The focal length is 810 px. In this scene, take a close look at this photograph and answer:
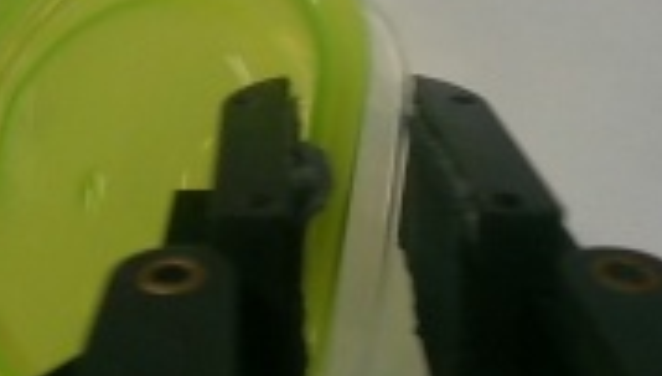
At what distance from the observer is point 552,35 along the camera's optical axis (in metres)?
0.16

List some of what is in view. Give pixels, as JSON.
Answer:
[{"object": "bowl", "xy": [105, 139]}]

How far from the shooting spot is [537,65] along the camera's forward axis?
6.37 inches

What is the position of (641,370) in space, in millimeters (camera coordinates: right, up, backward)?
(22, -13, -60)

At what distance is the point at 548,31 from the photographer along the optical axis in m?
0.16

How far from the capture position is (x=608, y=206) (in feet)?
0.48

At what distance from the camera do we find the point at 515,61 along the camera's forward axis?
16.5cm

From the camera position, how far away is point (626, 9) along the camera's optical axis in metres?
0.15

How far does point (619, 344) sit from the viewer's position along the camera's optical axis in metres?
0.06

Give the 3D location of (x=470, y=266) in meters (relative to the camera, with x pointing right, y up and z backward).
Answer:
(0.013, -0.007, -0.077)

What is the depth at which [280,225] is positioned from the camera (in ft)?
0.25
